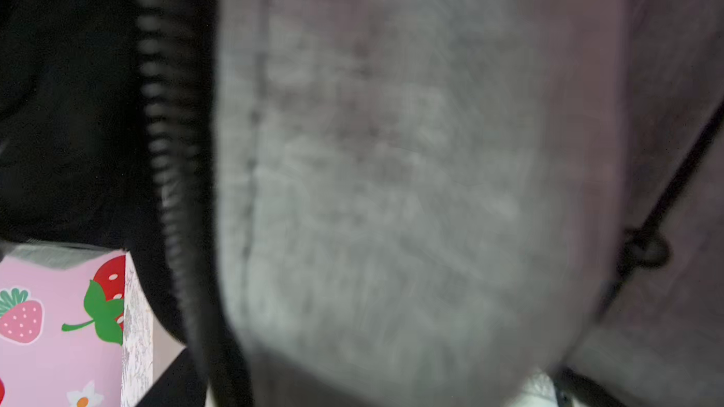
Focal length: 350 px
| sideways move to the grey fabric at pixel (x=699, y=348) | 0.083 m to the right |
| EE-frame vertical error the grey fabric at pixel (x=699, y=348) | 0.023 m up |
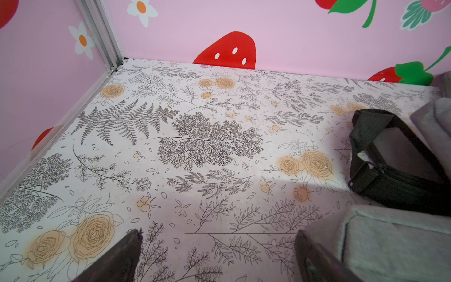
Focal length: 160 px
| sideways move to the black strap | 0.187 m to the right |
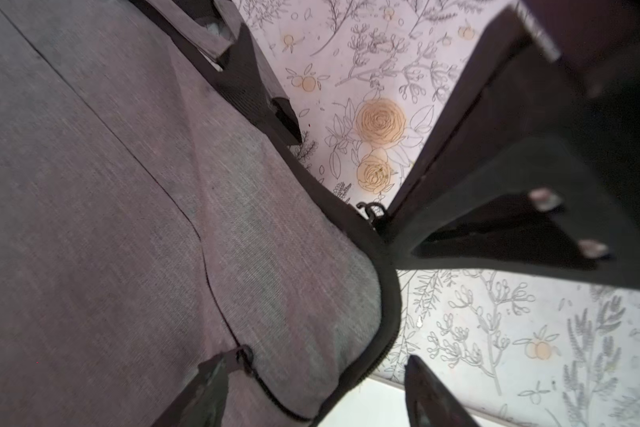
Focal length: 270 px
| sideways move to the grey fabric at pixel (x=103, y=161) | 0.123 m to the left |
